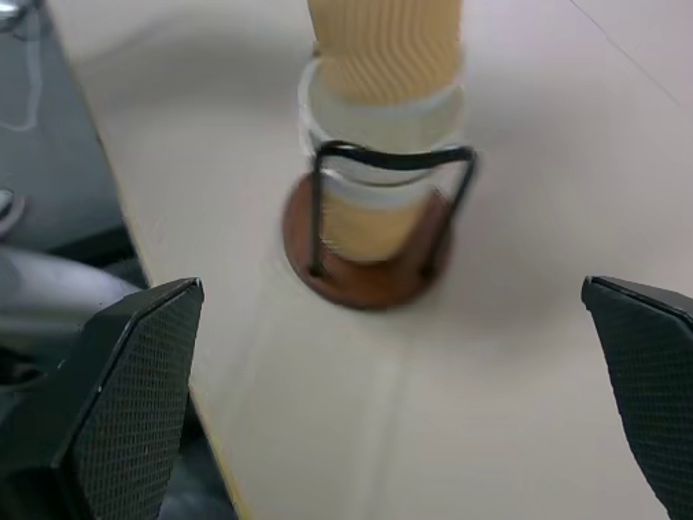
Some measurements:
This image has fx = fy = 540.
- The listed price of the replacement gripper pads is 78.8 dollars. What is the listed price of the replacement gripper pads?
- The listed price of the replacement gripper pads is 78.8 dollars.
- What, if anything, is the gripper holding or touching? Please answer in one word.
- Nothing
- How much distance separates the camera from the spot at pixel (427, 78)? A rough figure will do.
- 194 mm, roughly.
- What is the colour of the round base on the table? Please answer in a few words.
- Reddish brown
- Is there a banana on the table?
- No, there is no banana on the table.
